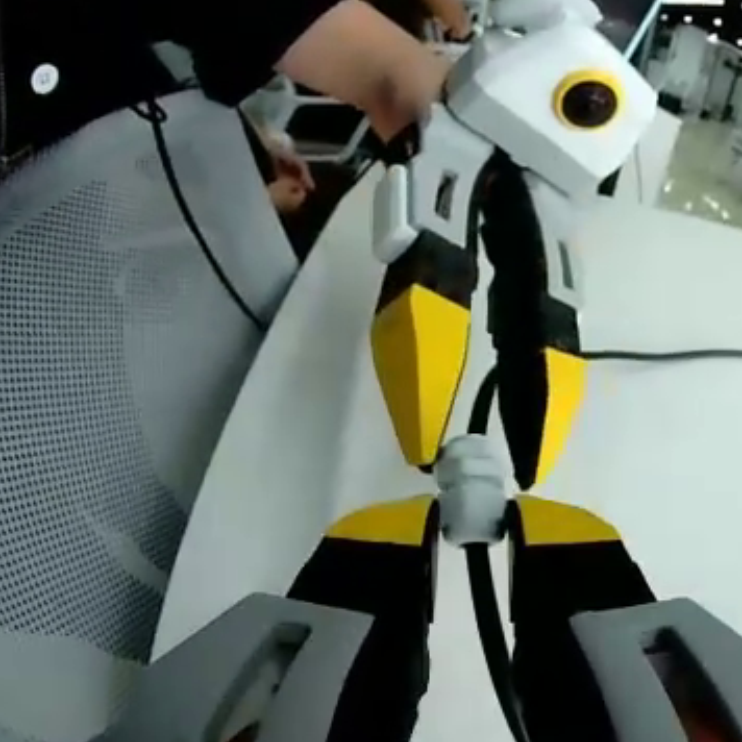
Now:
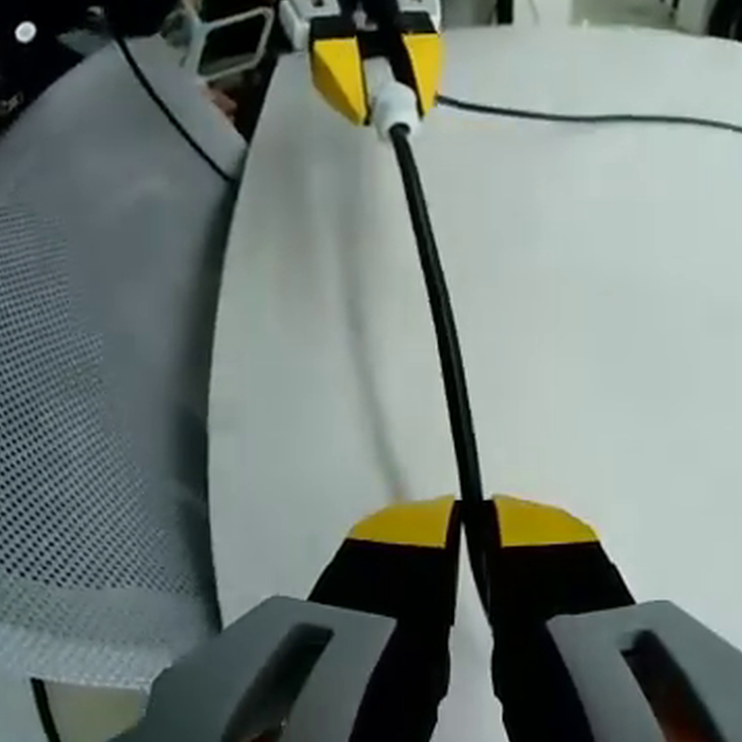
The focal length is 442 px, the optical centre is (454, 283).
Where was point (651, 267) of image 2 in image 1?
[707, 580]
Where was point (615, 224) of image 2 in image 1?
[685, 516]
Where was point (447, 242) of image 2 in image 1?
hidden
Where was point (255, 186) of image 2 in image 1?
[287, 336]
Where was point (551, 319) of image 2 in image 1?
hidden
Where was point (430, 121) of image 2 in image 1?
hidden
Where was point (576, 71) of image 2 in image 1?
[675, 280]
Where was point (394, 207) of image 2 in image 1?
hidden
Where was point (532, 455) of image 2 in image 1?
out of view
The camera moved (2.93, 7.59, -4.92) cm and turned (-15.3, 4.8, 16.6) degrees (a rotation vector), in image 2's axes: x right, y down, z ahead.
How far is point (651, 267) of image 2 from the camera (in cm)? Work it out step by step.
Same point in image 1: (707, 580)
Lens distortion: too large to triangulate
Depth ≈ 26.1 cm
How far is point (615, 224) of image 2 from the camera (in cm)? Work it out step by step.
Same point in image 1: (685, 516)
Lens distortion: too large to triangulate
Depth ≈ 29.0 cm
